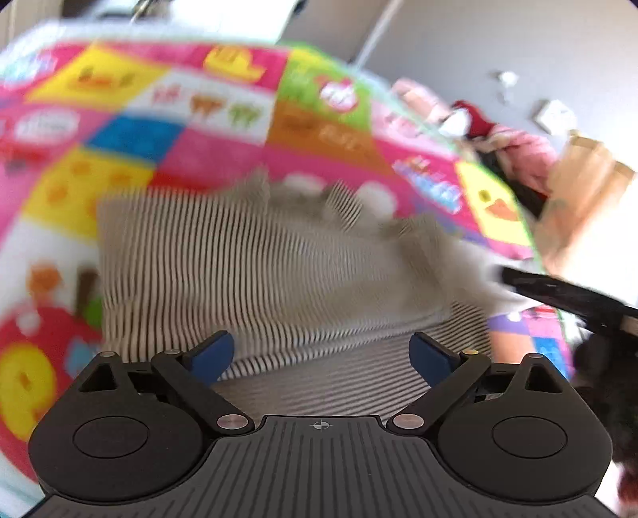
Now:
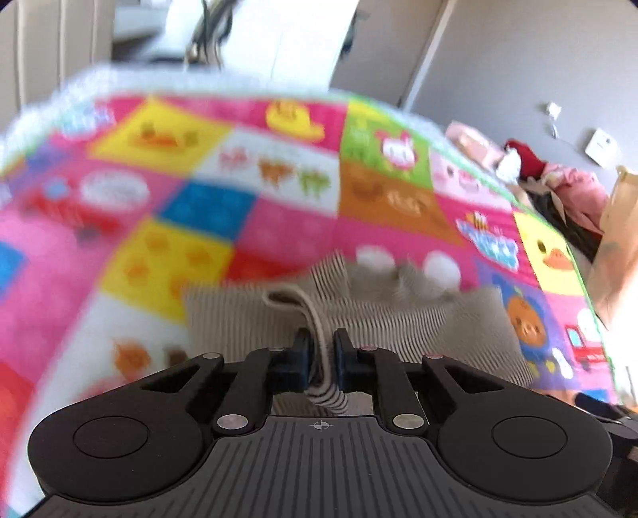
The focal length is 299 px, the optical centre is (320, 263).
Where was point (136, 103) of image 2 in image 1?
[79, 50]
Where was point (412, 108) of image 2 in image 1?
[363, 65]
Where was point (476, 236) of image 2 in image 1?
[414, 177]
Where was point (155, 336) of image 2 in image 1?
[69, 257]
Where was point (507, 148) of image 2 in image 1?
[455, 108]
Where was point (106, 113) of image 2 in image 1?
[48, 61]
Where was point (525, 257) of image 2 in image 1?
[467, 202]
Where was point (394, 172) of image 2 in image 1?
[331, 113]
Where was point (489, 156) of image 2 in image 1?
[436, 112]
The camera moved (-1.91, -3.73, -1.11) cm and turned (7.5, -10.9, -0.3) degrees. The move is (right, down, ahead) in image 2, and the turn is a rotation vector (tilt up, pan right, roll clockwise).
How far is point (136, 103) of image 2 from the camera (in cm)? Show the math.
Match in image 1: (79, 50)
Lens distortion: too large to triangulate
Estimated depth ≈ 41.4 cm
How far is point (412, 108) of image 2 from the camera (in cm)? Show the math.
Match in image 1: (363, 65)
Lens distortion: too large to triangulate
Estimated depth ≈ 236.6 cm
